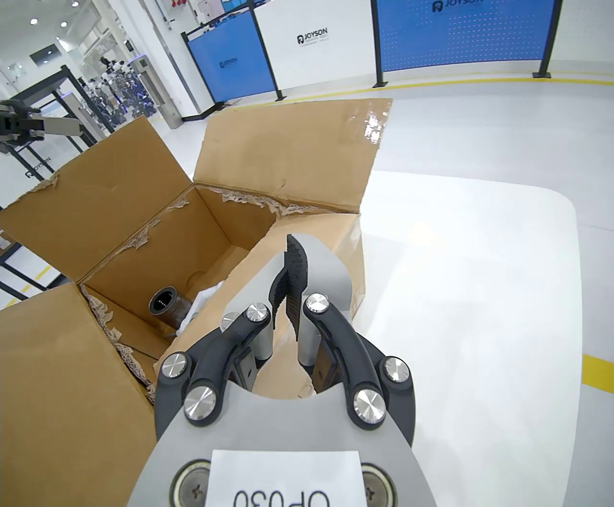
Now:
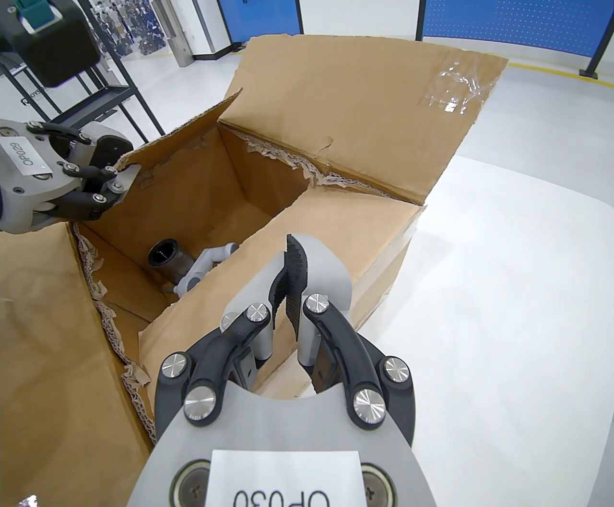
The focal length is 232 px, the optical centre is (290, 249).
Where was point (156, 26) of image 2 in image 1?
[146, 95]
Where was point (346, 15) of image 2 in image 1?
[313, 66]
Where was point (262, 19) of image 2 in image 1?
[240, 79]
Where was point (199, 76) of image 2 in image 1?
[189, 135]
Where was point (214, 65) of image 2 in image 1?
[202, 124]
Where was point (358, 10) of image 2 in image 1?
[322, 60]
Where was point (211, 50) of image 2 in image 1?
[197, 111]
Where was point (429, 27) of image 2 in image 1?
[387, 63]
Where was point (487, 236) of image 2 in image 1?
[439, 234]
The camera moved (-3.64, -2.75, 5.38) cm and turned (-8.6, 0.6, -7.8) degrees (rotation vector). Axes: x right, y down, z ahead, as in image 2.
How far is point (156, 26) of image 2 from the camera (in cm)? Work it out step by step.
In image 1: (146, 95)
Lens distortion: too large to triangulate
Estimated depth ≈ 335.3 cm
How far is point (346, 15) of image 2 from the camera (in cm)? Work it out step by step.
In image 1: (313, 66)
Lens distortion: too large to triangulate
Estimated depth ≈ 224.7 cm
